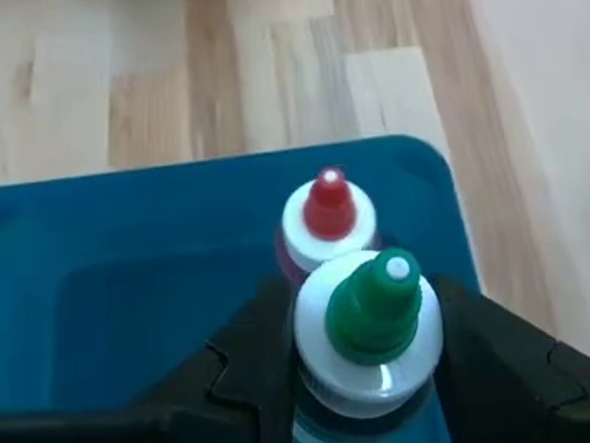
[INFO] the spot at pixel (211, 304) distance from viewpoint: 248 millimetres
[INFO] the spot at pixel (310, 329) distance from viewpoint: 90 millimetres
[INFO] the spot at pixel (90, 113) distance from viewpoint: 291 millimetres
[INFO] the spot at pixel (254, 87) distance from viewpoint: 292 millimetres
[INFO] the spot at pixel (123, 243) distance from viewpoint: 246 millimetres
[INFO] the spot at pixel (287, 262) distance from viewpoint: 170 millimetres
